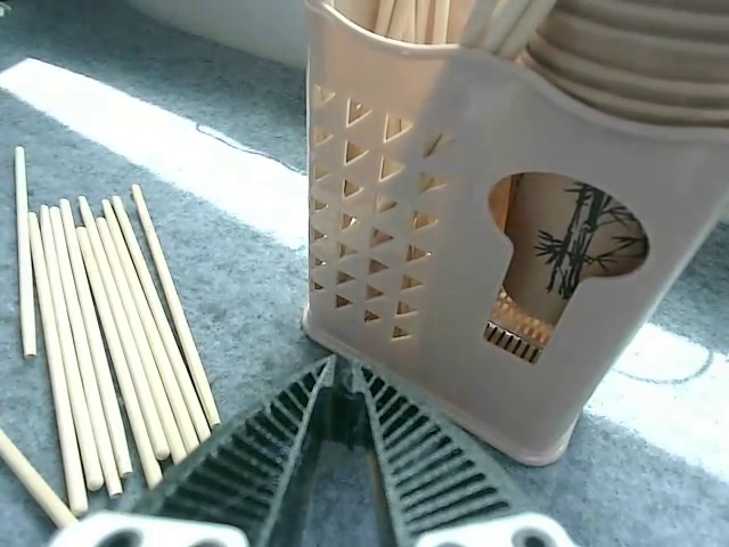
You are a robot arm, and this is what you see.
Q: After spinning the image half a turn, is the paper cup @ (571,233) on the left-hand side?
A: Yes.
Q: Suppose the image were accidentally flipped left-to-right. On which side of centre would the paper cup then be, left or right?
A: Left.
